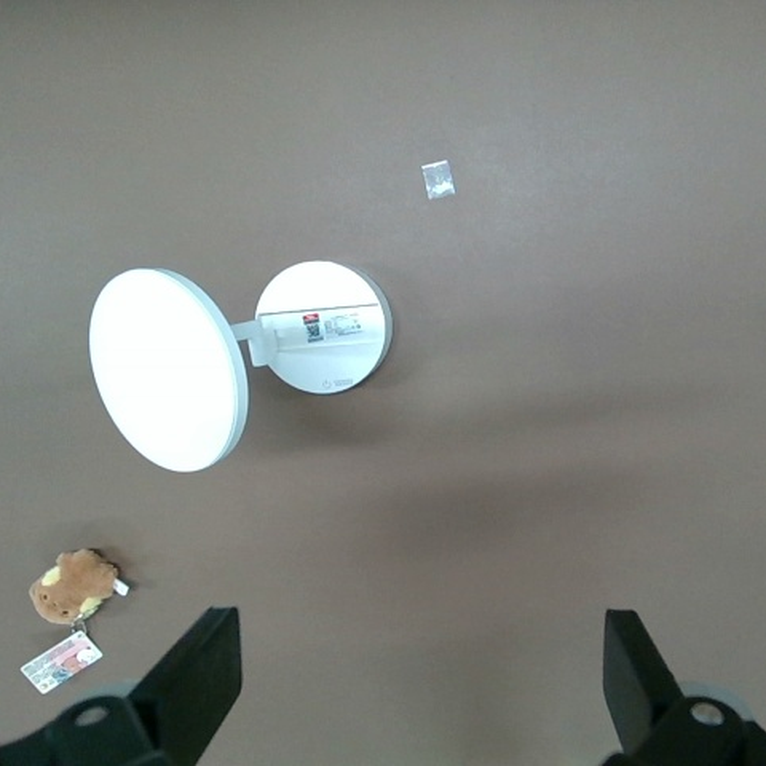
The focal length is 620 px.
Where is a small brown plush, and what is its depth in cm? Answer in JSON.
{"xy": [83, 581], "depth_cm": 60.9}
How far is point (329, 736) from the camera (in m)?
0.65
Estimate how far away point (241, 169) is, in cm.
55.6
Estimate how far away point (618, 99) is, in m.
0.53
